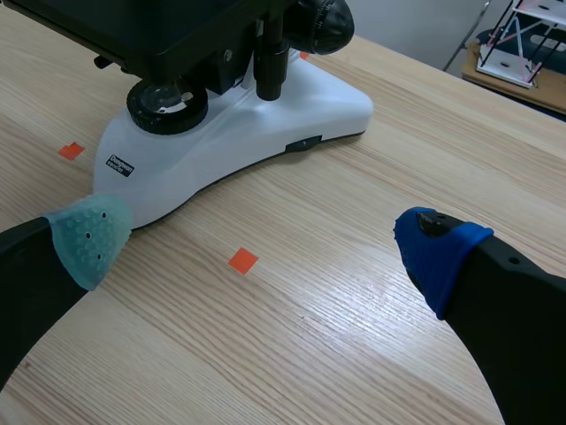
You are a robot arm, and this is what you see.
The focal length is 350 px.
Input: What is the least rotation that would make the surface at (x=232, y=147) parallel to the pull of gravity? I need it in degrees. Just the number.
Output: 5
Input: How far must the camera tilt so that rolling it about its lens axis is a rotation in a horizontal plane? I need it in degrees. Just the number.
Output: 31
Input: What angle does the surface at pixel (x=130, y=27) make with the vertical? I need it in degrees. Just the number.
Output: 84
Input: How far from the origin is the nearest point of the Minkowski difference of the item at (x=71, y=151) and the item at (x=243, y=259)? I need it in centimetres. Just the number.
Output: 19.6
